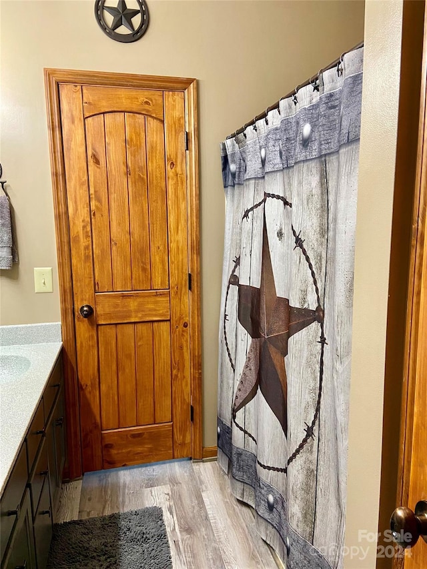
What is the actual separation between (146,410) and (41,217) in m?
1.28

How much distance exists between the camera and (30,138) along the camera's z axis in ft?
6.91

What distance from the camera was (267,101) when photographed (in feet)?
7.79

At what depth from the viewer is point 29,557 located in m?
1.30

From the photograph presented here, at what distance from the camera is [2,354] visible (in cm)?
206

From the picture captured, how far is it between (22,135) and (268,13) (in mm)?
1526

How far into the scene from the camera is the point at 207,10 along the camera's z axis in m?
2.21

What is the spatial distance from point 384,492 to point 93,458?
79.7 inches

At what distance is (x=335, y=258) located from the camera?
1.29 m

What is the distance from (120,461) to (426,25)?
2510 millimetres

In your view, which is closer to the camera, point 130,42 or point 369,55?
point 369,55

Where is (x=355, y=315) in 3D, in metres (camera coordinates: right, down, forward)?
(0.31, 0.07, 0.88)

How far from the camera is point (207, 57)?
2.26m

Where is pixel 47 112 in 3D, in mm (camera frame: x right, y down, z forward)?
(-867, -896, 2100)

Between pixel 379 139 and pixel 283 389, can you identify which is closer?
pixel 379 139

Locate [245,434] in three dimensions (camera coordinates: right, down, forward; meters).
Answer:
(0.17, 0.78, 2.11)

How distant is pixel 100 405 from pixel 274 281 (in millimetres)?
1343

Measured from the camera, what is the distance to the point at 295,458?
5.02 feet

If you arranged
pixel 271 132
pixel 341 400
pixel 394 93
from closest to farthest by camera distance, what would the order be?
pixel 394 93 → pixel 341 400 → pixel 271 132

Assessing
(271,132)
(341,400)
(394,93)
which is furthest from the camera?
(271,132)

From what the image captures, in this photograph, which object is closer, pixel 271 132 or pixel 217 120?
pixel 271 132

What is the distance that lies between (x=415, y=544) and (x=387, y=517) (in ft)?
0.30

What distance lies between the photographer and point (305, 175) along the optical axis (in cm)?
143
